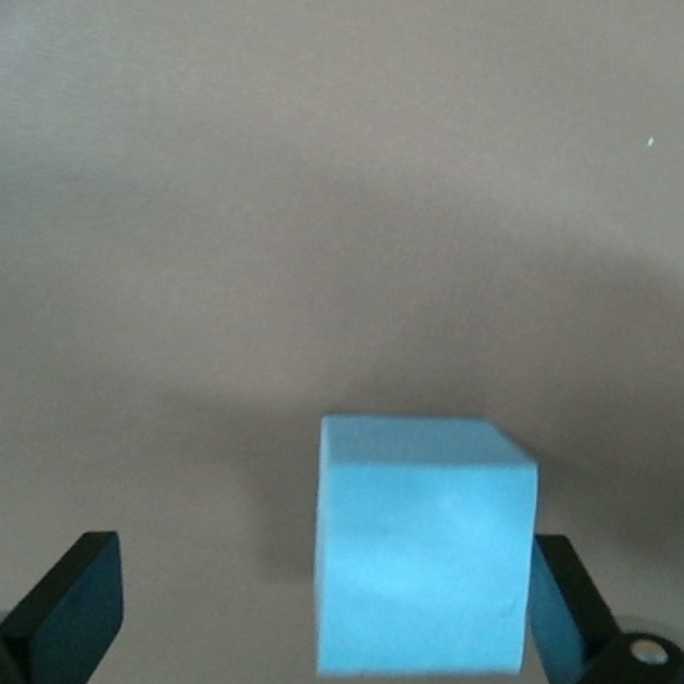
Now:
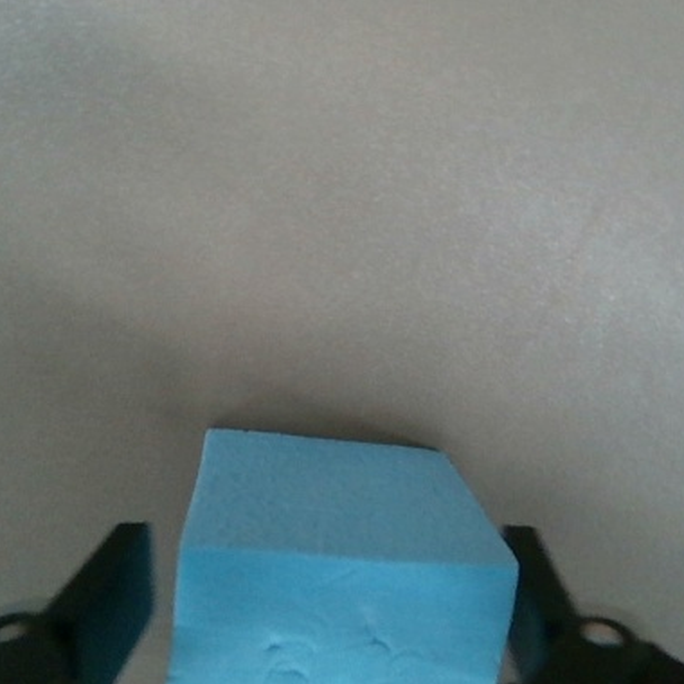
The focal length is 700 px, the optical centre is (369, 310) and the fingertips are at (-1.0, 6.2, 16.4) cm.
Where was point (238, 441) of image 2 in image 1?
[345, 425]
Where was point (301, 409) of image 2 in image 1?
[384, 400]
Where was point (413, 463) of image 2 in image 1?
[465, 425]
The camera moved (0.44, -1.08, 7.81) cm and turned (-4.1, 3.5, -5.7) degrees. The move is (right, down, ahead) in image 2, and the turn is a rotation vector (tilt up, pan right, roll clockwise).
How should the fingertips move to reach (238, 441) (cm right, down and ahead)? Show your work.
Same point in image 1: (345, 425)
Lens distortion: small
Without the rotation = (345, 425) rotated by (4.1, -3.5, 5.7) degrees = (294, 369)
Parallax in y = 369 - 441 = -72 px
Pixels from centre = 369 - 310 = 59 px
Depth = (focal length * move down - pixels from centre * move ahead) / parallax = (700 * (-1.08) - 59 * 7.81) / (-72) = (-756 - 460.79) / (-72) = -1216.79 / (-72) = 16.9 cm
Right of the camera = (x - centre x) * depth / focal length = (238 - 369) * 16.9 / 700 = -3.2 cm
Down from the camera = (y - centre y) * depth / focal length = (441 - 310) * 16.9 / 700 = 3.2 cm
From the fingertips = (right, down, depth) - fingertips = (-3.2, 3.2, 16.9) - (-1.0, 6.2, 16.4) = (-2.2, -3.0, 0.5) cm
Between the fingers? no
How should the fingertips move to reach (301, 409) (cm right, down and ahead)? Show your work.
Same point in image 1: (384, 400)
Lens distortion: small
Without the rotation = (384, 400) rotated by (4.1, -3.5, 5.7) degrees = (335, 349)
Parallax in y = 349 - 409 = -60 px
Pixels from centre = 349 - 310 = 39 px
Depth = (focal length * move down - pixels from centre * move ahead) / parallax = (700 * (-1.08) - 39 * 7.81) / (-60) = (-756 - 304.59) / (-60) = -1060.59 / (-60) = 17.7 cm
Right of the camera = (x - centre x) * depth / focal length = (301 - 369) * 17.7 / 700 = -1.7 cm
Down from the camera = (y - centre y) * depth / focal length = (409 - 310) * 17.7 / 700 = 2.5 cm
From the fingertips = (right, down, depth) - fingertips = (-1.7, 2.5, 17.7) - (-1.0, 6.2, 16.4) = (-0.7, -3.7, 1.3) cm
Between the fingers? no
